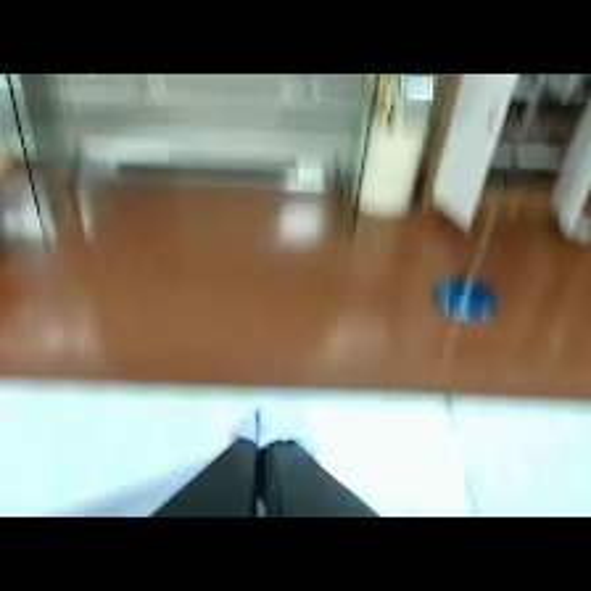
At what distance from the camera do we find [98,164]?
1.085 m

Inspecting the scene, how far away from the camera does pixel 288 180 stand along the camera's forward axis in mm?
1098

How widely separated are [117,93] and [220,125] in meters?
0.176

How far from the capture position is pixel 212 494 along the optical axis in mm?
142

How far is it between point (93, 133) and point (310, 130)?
373 mm

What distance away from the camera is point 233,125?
1.038 metres

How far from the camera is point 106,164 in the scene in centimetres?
108.6

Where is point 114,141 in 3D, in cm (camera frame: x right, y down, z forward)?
(-24.8, -32.9, 105.7)

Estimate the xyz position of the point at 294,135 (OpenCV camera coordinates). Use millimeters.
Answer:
(65, -335, 1046)

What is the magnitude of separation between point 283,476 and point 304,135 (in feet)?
3.178

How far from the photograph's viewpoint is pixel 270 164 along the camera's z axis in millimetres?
1084

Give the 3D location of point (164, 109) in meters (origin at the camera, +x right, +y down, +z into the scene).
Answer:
(-0.155, -0.371, 1.021)

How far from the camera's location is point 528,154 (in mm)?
1046

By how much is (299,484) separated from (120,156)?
1023 millimetres

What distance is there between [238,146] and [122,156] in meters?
0.208

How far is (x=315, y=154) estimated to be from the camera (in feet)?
3.500

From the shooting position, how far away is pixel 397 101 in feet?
2.910

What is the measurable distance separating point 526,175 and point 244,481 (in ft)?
3.544
